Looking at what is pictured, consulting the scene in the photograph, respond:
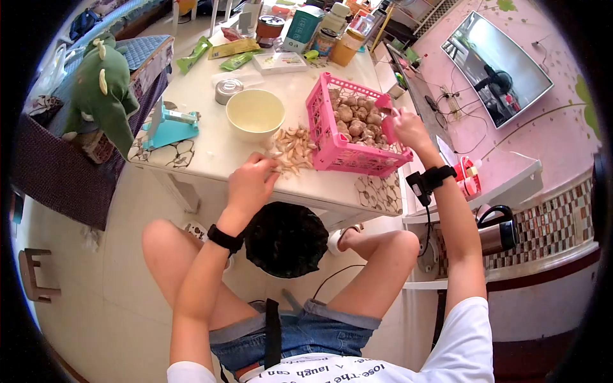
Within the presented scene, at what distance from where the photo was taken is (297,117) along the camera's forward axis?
47.8cm

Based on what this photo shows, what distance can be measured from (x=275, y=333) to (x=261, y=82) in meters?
0.61

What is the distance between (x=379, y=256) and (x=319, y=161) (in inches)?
12.10

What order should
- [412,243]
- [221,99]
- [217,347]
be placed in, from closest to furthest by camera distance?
[217,347]
[221,99]
[412,243]

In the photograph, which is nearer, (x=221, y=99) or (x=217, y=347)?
(x=217, y=347)

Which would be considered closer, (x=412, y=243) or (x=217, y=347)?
(x=217, y=347)

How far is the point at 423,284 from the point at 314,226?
0.90 meters

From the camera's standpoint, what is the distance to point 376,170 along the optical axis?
0.48 metres

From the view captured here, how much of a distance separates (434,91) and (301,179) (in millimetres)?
2012

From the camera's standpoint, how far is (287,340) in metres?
0.32

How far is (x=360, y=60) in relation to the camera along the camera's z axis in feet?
2.48

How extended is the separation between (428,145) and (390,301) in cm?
39.0

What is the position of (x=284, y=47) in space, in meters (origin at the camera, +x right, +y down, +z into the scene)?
(-0.084, -0.528, 0.542)

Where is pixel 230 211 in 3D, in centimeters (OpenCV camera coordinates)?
(-12.5, 2.3, 29.4)

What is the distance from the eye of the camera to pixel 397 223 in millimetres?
1185

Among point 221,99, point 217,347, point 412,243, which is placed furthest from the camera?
point 412,243

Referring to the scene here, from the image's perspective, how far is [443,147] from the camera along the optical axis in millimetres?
1112

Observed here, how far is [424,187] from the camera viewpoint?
1.071 ft

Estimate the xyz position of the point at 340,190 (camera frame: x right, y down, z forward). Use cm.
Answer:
(7.2, -1.5, 44.2)

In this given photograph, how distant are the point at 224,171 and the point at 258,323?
0.32 m

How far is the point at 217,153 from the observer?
35.5 cm

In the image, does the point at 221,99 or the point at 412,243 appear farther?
the point at 412,243

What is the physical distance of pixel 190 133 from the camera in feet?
1.10
